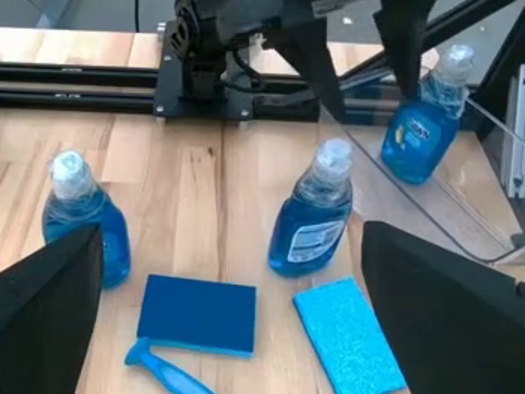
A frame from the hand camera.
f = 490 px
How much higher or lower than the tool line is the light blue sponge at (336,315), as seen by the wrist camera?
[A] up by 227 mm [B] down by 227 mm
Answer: B
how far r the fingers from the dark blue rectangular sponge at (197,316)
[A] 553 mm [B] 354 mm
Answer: B
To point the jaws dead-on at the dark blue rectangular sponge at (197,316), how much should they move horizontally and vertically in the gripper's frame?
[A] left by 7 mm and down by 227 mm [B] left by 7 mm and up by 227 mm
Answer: A
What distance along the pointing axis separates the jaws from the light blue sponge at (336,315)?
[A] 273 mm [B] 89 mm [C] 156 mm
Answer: A
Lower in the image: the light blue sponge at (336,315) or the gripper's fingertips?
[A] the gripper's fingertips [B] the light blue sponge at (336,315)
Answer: B
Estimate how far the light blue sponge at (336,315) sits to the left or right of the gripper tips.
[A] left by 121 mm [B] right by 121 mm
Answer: B
